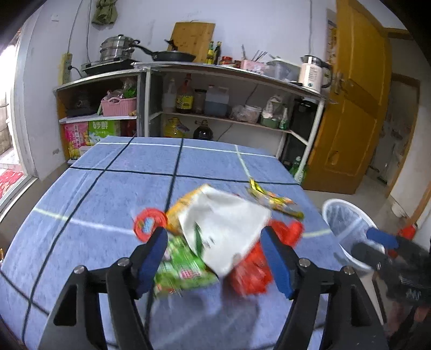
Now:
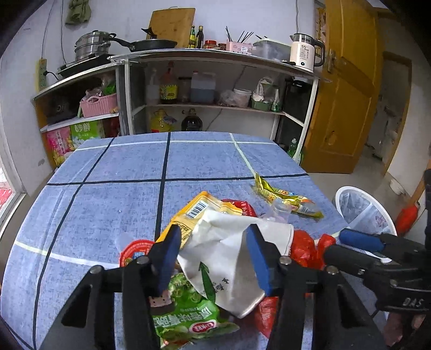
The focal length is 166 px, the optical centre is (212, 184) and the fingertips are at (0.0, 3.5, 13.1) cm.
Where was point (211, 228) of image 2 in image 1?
[207, 199]
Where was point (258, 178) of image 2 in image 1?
[252, 181]
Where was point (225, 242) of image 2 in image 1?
[216, 212]
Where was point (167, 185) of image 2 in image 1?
[177, 179]
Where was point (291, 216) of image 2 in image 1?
[277, 214]
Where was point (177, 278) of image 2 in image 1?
[176, 239]
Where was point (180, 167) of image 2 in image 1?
[189, 167]
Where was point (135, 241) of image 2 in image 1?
[149, 209]
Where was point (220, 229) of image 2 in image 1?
[213, 201]
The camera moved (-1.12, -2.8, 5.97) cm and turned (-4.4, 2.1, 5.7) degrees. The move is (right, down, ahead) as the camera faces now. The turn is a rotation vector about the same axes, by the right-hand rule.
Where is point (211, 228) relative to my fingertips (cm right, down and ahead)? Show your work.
Same point in image 1: (207, 199)
Lens distortion: small
Without the rotation = (207, 199) rotated by (4.4, -2.1, -5.7) degrees = (202, 187)
Disparity in y = 187 - 228 = -41 px
Pixels from centre = 187 - 184 = 3 px
Depth = (focal length × move down - pixels from centre × move ahead) / disparity = (166 × (-2.8) - 3 × 5.97) / (-41) = (-464.8 - 17.91) / (-41) = -482.71 / (-41) = 11.8 cm
Right of the camera = (x - centre x) × depth / focal length = (211 - 212) × 11.8 / 166 = -0.1 cm
Down from the camera = (y - centre y) × depth / focal length = (228 - 184) × 11.8 / 166 = 3.1 cm
From the fingertips = (right, down, depth) - fingertips = (-0.1, 3.1, 11.8) - (0.0, 3.5, 13.1) = (-0.1, -0.4, -1.3) cm
Between the fingers? yes
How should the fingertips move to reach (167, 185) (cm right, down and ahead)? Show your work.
Same point in image 1: (177, 179)
Lens distortion: small
Without the rotation = (177, 179) rotated by (4.4, -2.1, -5.7) degrees = (169, 170)
Disparity in y = 170 - 185 = -15 px
Pixels from centre = 170 - 184 = -14 px
Depth = (focal length × move down - pixels from centre × move ahead) / disparity = (166 × (-2.8) - (-14) × 5.97) / (-15) = (-464.8 - (-83.58)) / (-15) = -381.22 / (-15) = 25.4 cm
Right of the camera ≈ -7.2 cm
Down from the camera ≈ 0.1 cm
From the fingertips = (right, down, depth) - fingertips = (-7.2, 0.1, 25.4) - (0.0, 3.5, 13.1) = (-7.2, -3.4, 12.3) cm
Between the fingers? no
